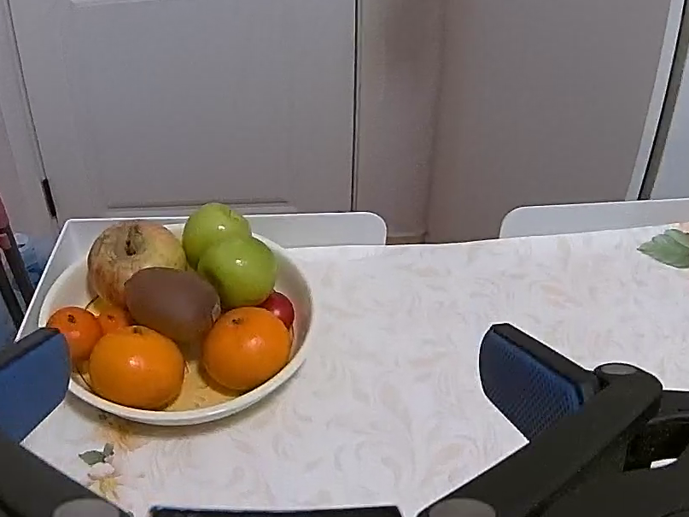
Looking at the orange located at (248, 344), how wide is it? 5.7 cm
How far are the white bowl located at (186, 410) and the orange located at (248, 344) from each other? 5.7 cm
